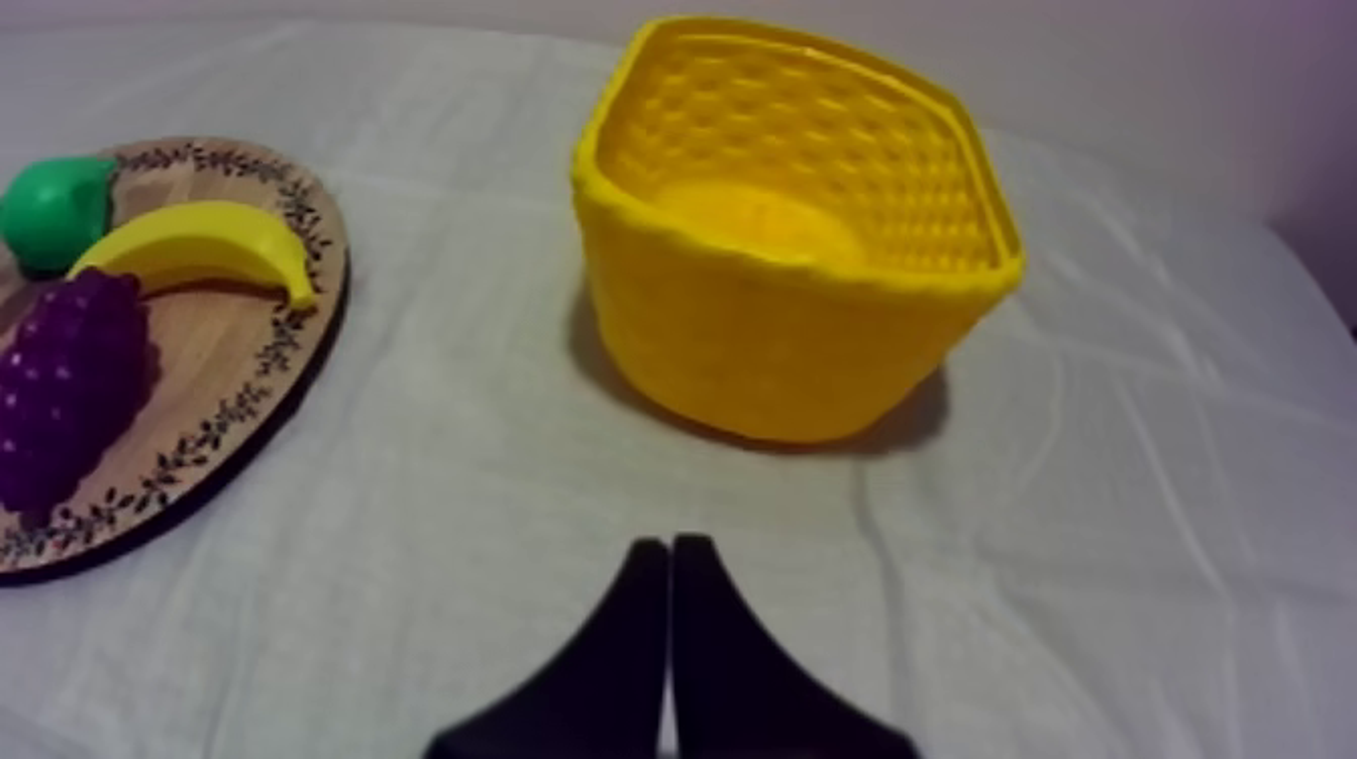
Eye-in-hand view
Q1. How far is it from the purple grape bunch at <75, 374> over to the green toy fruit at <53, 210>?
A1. 14.3 cm.

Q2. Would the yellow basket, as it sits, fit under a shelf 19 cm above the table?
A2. Yep.

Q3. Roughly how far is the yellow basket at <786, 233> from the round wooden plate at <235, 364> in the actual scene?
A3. 30.5 cm.

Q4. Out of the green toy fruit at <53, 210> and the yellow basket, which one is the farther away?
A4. The yellow basket.

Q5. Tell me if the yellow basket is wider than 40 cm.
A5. Nope.

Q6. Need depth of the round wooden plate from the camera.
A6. 30.1 cm.

